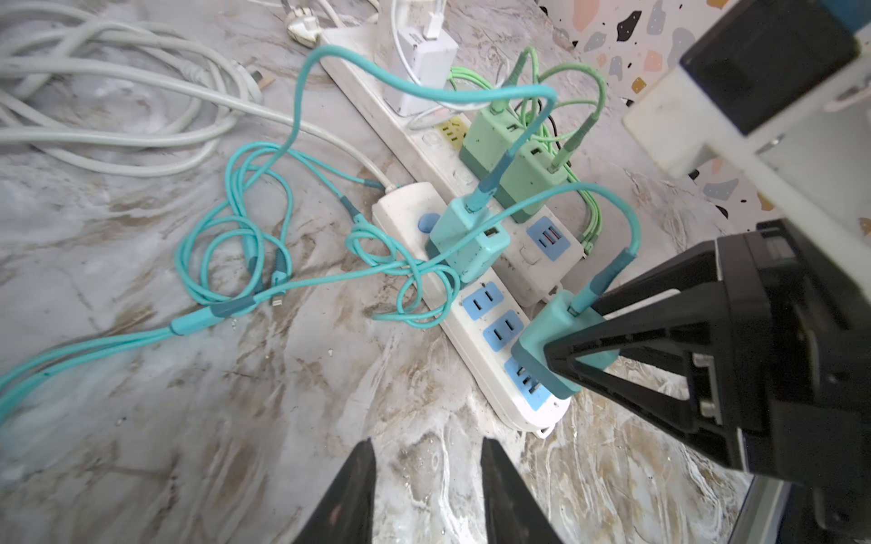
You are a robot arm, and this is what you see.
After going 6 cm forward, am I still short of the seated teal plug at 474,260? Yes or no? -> yes
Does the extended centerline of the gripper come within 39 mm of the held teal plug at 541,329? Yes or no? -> no
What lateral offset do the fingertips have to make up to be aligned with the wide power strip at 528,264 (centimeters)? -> I'd say 7.8 cm to the right.
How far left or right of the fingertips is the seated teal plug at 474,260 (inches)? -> Best guess: 1.1 in to the right.
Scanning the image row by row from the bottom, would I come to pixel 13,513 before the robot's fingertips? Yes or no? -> Yes.
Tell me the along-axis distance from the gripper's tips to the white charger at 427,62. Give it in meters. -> Approx. 0.217 m.
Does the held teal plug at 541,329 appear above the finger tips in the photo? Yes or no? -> Yes.
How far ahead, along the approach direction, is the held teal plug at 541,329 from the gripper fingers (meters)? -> Approximately 0.075 m.
